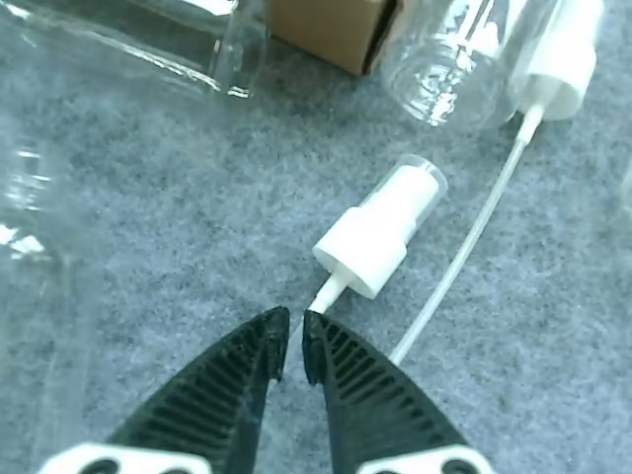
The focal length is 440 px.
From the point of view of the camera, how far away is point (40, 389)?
12.8 centimetres

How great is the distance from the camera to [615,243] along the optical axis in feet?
0.483

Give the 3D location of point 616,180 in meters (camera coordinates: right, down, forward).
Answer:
(0.098, -0.019, 0.151)

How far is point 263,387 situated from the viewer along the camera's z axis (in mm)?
103

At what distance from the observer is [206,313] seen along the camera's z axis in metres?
0.134

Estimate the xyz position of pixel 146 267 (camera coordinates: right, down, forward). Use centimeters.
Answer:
(-5.5, 0.9, 13.5)

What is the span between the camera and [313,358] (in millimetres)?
111

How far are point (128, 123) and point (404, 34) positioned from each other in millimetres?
88

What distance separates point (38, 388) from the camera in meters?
0.128

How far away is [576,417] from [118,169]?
161 mm

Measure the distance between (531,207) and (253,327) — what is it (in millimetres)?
98

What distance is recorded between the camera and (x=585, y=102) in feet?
0.506

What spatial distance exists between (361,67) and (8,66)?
0.113 meters

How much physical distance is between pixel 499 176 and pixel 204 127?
0.098 m

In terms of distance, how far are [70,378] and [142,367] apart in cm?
2.0

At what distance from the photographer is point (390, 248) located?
0.123m

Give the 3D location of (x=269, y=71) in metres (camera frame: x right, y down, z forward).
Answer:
(-0.019, -0.055, 0.147)

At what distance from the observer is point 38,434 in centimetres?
12.6
